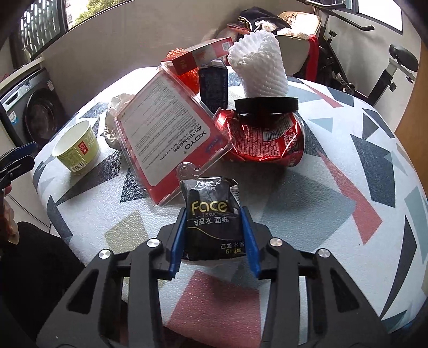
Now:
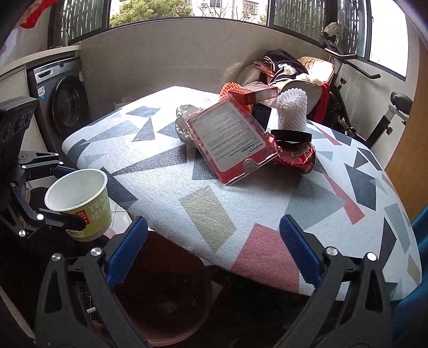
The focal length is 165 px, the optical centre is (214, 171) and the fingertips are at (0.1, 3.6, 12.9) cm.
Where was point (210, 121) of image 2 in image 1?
[139, 111]
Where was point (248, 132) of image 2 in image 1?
[184, 117]
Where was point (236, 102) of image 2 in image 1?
[170, 74]
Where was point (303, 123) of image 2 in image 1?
[281, 83]
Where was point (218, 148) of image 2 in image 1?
[147, 151]
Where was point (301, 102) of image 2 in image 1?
[267, 50]
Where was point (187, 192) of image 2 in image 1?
[113, 222]
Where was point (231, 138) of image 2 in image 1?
[161, 131]
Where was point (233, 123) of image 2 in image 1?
[164, 106]
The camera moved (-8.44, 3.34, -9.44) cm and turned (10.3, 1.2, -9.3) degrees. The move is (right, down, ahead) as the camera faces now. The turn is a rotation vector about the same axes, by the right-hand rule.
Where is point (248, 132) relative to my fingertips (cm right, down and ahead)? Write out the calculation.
Same point in image 1: (184, 117)
Lens distortion: small
Without the rotation = (184, 117) rotated by (-10.3, -1.2, 9.3) degrees = (188, 144)
Parallax in x = 188 - 248 = -60 px
Pixels from centre = 188 - 214 = -26 px
Depth = (focal length × move right - pixels from centre × move ahead) / parallax = (165 × (-8.44) - (-26) × (-9.44)) / (-60) = (-1392.6 - 245.44) / (-60) = -1638.04 / (-60) = 27.3 cm
Right of the camera ≈ 5.9 cm
Down from the camera ≈ -6.7 cm
Offset = (right, down, depth) - fingertips = (5.9, -6.7, 27.3) - (0.1, 3.6, 12.9) = (5.8, -10.3, 14.4) cm
Between the fingers? no
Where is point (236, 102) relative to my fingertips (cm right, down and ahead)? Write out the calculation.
Same point in image 1: (170, 74)
Lens distortion: too large to triangulate
Depth by eye ≈ 29.1 cm
Right of the camera ≈ 4.3 cm
Down from the camera ≈ -13.1 cm
Offset = (right, down, depth) - fingertips = (4.3, -13.1, 29.1) - (0.1, 3.6, 12.9) = (4.2, -16.7, 16.2) cm
Between the fingers? no
